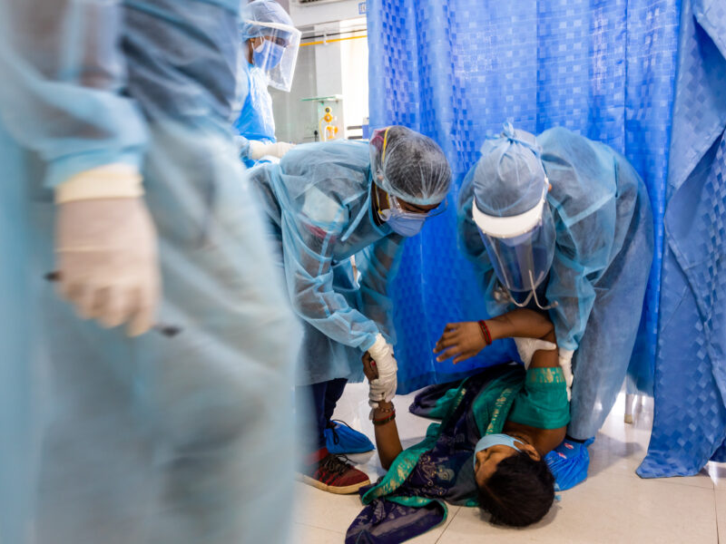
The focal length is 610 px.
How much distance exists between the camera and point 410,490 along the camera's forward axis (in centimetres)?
162

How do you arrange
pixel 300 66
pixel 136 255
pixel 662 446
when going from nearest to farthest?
pixel 136 255, pixel 662 446, pixel 300 66

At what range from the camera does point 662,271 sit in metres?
1.68

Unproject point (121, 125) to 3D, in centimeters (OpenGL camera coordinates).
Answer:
(-23, 14, -59)

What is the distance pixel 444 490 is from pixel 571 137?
104 centimetres

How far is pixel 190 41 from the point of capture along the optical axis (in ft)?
2.17

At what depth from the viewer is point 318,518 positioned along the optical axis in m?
1.58

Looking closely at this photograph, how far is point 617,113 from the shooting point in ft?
6.03

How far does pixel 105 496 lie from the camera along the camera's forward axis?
64 cm

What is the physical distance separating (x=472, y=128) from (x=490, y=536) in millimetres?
1225

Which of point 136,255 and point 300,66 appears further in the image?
point 300,66

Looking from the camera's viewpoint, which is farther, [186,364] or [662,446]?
[662,446]

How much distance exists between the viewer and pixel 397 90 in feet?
6.53

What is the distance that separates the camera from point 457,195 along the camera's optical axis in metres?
2.02

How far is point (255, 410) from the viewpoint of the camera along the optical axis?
0.66 meters

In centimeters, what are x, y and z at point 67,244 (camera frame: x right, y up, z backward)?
(-28, 3, -58)

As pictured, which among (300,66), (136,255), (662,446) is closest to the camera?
(136,255)

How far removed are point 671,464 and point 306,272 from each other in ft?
3.78

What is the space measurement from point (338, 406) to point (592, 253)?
1.16 metres

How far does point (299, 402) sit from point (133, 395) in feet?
1.09

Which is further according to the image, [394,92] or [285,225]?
[394,92]

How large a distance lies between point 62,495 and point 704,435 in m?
1.62

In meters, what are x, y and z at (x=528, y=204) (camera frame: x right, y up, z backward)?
(0.41, 0.17, -1.52)
